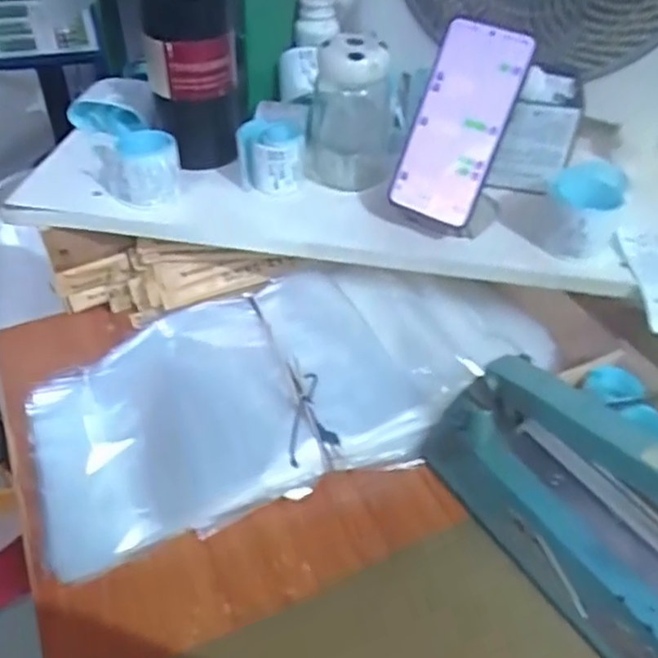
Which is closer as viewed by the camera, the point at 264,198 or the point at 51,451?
the point at 51,451

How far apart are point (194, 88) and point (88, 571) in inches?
16.45

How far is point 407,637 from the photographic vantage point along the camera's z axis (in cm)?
54.3

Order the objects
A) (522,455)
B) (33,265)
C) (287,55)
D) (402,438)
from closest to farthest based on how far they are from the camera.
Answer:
1. (522,455)
2. (402,438)
3. (287,55)
4. (33,265)

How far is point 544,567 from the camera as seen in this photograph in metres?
0.459

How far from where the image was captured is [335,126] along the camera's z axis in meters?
0.658

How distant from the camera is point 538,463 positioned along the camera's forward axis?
0.465 meters

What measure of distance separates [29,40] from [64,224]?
2.995 ft

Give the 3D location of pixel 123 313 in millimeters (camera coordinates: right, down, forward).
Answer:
(-210, -15, 660)

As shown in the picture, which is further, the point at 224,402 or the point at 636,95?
the point at 636,95

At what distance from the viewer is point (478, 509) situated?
1.644 ft

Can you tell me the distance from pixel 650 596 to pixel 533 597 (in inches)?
6.64

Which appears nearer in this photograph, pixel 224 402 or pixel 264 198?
pixel 224 402

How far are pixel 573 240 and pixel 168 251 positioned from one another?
1.218 feet

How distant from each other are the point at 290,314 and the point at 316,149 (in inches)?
7.19

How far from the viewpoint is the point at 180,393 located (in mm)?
549

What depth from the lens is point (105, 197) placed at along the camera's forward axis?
0.609m

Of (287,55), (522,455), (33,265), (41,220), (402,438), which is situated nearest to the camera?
(522,455)

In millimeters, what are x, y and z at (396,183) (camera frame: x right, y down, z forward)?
(59, -128, 566)

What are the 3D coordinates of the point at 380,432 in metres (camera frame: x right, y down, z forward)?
(0.041, 0.083, 0.517)

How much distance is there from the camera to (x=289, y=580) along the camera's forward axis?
474 mm

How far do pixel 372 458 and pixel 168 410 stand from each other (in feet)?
0.576

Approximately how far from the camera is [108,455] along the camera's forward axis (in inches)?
21.02
